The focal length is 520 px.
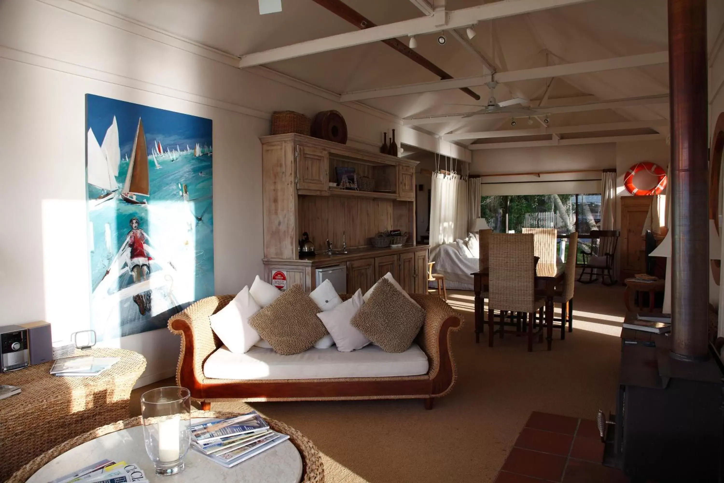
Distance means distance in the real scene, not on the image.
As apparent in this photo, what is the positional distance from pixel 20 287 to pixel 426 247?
510cm

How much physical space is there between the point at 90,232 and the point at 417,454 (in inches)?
102

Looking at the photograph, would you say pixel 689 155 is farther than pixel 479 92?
No

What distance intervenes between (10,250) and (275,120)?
2.60 metres

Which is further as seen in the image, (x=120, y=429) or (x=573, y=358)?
(x=573, y=358)

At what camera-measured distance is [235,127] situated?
471cm

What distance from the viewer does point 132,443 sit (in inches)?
81.2

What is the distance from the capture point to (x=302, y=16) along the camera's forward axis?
185 inches

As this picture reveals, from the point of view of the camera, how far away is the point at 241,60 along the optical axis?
15.4ft

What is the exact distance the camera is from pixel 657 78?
19.2 feet

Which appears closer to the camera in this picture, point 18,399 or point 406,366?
point 18,399

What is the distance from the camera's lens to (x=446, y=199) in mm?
9789

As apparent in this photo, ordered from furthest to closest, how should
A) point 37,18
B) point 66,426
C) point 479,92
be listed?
point 479,92
point 37,18
point 66,426

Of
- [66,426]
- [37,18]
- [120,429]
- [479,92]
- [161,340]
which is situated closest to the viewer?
[120,429]

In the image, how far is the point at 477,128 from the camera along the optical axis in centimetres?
970

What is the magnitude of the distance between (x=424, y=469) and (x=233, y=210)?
2.89 m

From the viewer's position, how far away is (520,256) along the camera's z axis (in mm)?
4828

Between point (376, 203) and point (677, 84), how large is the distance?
4.74 metres

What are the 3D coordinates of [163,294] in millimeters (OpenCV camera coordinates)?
(-1576, 421, 4102)

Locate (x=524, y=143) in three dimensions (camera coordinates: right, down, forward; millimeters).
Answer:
(3252, -1950, 10320)

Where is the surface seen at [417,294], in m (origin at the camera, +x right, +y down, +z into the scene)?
(0.44, 0.42, 4.08)

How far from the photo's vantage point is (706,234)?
2.38m

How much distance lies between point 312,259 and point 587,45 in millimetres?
4025
